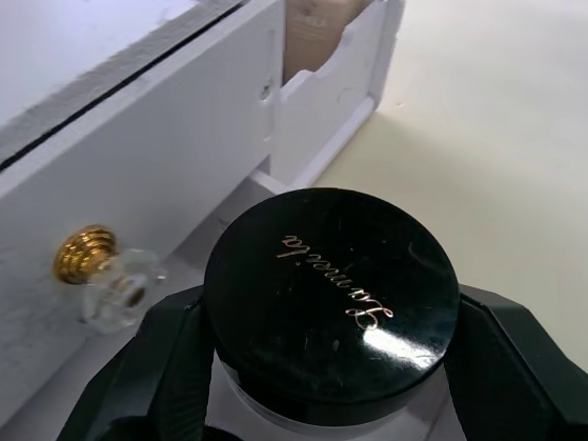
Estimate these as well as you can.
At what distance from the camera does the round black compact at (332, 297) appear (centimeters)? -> 7.8 centimeters
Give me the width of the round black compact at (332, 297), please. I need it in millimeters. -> 47 millimeters
